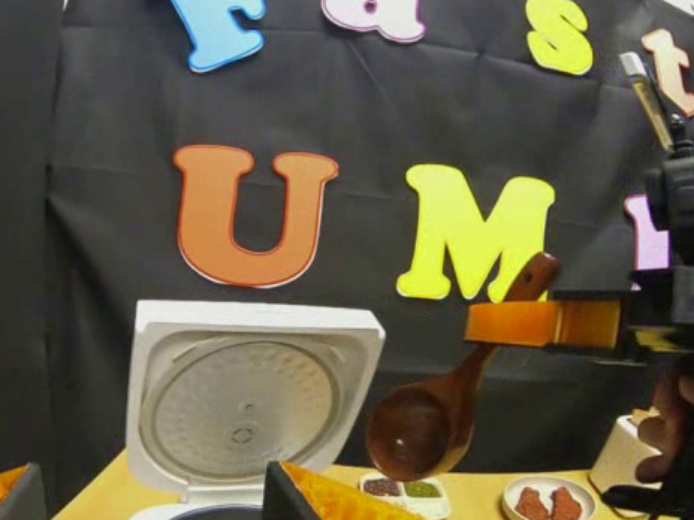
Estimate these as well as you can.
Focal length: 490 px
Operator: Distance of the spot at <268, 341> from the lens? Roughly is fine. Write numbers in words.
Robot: Fifteen inches
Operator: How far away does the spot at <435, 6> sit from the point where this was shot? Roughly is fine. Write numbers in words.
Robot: Thirty-five inches
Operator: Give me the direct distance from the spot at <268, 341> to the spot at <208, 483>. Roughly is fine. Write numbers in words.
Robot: Eight inches
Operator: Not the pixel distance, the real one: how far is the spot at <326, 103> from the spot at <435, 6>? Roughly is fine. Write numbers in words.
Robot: Fifteen inches
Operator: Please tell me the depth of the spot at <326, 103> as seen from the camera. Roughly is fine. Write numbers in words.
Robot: Thirty-five inches
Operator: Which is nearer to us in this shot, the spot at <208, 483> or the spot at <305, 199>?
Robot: The spot at <208, 483>
